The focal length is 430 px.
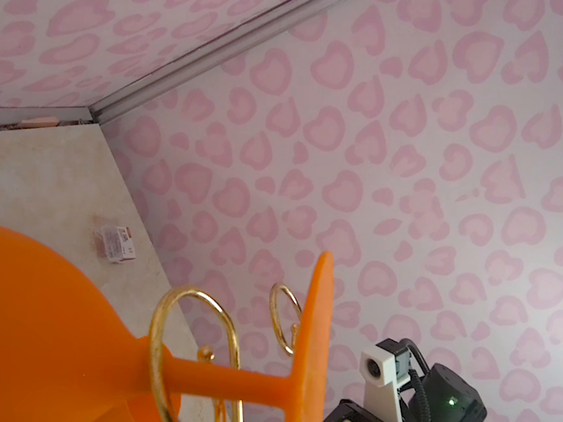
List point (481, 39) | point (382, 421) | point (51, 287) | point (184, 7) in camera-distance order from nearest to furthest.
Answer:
point (51, 287) < point (382, 421) < point (184, 7) < point (481, 39)

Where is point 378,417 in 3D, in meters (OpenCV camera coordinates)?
(0.108, 0.216, 0.470)

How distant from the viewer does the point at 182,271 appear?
845mm

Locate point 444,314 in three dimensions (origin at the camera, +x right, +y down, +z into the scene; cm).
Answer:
(30.2, 18.3, 79.2)

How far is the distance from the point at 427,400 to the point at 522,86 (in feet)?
1.612

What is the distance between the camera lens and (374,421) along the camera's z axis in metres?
0.459

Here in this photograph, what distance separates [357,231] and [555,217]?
1.100 feet

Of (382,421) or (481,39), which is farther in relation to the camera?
(481,39)

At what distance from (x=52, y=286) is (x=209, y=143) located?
0.671 meters

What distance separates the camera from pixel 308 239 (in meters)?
0.797

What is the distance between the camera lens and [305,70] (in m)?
0.729

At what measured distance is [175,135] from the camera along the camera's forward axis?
78.7cm

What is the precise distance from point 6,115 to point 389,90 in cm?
56.8

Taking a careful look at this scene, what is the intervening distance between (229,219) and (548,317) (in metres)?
0.604

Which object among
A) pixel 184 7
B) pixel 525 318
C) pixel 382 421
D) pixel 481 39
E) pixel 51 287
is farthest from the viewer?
pixel 525 318

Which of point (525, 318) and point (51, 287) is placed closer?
point (51, 287)

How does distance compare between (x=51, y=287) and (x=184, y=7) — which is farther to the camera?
(x=184, y=7)

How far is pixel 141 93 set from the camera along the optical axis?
0.754 metres

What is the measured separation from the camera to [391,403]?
459mm

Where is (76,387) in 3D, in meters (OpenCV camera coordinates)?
(-0.057, 0.046, 0.118)

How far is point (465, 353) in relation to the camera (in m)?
0.801

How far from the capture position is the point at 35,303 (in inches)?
4.81

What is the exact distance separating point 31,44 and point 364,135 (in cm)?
49.9
